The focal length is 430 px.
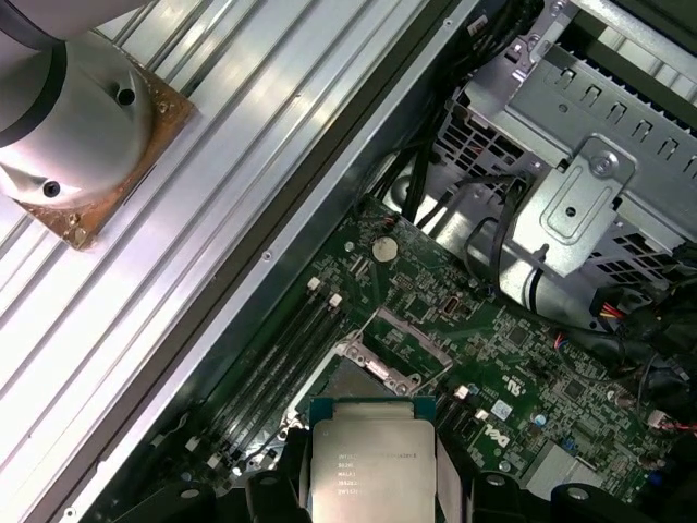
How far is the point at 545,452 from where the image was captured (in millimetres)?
321

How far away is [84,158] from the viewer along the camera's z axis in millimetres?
315

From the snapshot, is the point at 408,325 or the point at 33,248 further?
the point at 33,248

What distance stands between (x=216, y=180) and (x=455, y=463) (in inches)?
12.41

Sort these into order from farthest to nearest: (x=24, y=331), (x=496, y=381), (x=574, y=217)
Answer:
(x=24, y=331), (x=496, y=381), (x=574, y=217)

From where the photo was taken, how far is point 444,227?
1.174 ft

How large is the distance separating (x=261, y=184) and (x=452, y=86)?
174mm

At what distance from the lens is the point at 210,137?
37.3 cm

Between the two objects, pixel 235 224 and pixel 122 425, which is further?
pixel 235 224

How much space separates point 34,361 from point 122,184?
16.6 cm

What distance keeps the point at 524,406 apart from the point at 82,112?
0.386 metres

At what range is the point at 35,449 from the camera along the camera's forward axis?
351 mm

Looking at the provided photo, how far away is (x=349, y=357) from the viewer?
0.328 meters

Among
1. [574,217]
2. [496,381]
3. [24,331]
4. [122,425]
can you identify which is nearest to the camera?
[122,425]

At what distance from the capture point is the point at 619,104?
0.264m

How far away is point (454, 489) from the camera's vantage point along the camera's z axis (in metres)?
0.117

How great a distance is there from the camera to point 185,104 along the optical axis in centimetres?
36.5

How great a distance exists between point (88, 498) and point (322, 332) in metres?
0.184

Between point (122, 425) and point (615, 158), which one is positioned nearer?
point (122, 425)

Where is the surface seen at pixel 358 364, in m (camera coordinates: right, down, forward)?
(0.008, 0.075, 0.330)

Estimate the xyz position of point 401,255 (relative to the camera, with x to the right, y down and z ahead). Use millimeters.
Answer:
(41, -9, 341)

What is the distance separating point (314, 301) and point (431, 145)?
157 mm

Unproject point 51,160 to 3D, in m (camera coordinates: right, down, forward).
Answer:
(-0.211, -0.075, 0.303)
